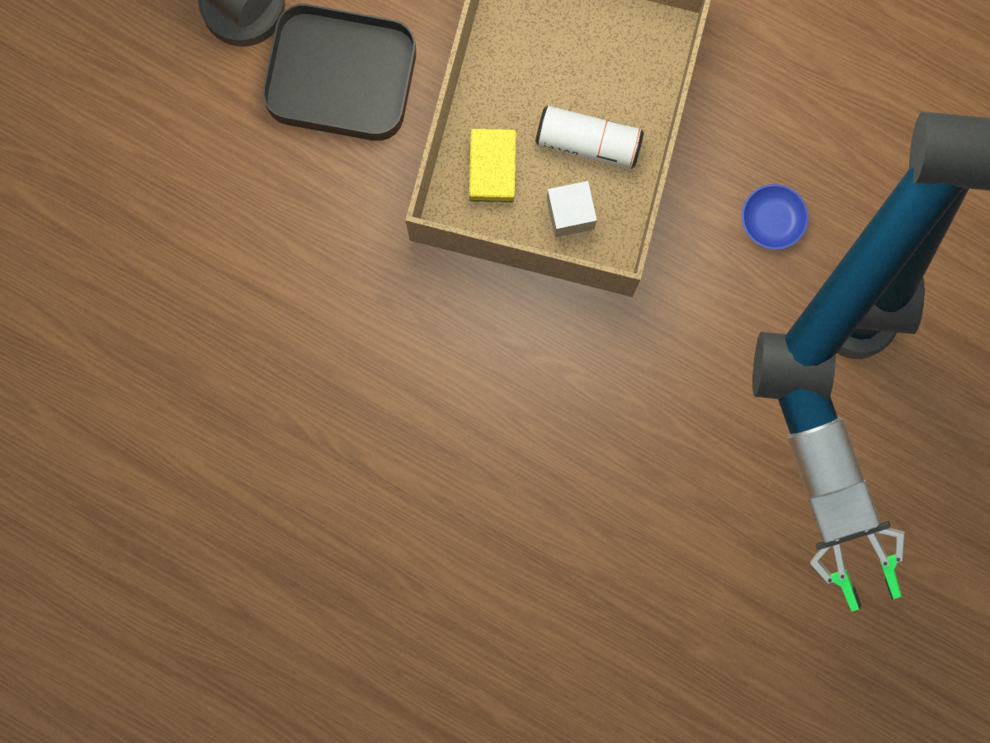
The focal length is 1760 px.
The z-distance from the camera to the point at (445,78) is two hundred twenty centimetres.
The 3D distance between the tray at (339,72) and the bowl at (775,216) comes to sixty centimetres.
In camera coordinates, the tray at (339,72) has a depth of two hundred thirty-three centimetres.
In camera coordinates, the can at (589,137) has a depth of two hundred twenty-six centimetres.
